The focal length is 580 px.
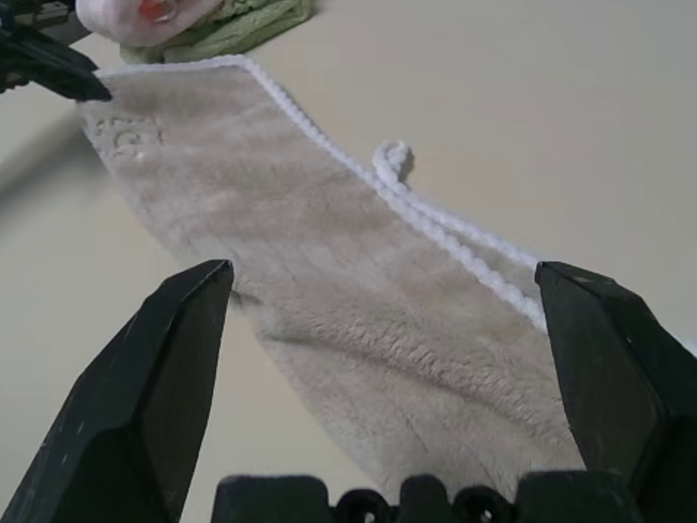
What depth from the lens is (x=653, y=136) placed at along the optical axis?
0.945 ft

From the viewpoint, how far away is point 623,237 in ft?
0.828

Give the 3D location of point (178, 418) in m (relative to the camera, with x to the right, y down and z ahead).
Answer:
(-0.028, 0.026, 0.094)

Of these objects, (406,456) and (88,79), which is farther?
(88,79)

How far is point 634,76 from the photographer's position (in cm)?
32.4

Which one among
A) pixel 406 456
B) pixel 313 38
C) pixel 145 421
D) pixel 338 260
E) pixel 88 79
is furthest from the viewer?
pixel 313 38

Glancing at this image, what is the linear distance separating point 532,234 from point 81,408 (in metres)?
0.226

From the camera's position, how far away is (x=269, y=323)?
0.884 feet

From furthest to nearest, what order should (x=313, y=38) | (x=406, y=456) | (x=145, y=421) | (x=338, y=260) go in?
(x=313, y=38), (x=338, y=260), (x=406, y=456), (x=145, y=421)

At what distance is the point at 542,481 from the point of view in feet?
0.212

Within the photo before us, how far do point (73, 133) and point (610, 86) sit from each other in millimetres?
422

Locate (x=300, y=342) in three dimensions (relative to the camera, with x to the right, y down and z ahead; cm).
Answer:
(-2.2, 3.6, 26.1)

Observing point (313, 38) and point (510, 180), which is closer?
point (510, 180)

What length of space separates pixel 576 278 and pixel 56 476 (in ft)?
0.300

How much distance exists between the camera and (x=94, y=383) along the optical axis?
0.084 m

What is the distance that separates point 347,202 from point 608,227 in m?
0.130

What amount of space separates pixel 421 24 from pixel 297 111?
13.1 cm

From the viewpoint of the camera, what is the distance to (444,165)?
31.8cm

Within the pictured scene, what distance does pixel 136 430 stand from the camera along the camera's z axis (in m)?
0.078

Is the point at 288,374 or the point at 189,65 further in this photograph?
the point at 189,65

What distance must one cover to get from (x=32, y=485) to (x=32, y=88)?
64.6 cm

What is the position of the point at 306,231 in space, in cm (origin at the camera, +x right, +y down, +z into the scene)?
(-2.3, -1.6, 30.6)

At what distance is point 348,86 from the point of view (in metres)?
0.407
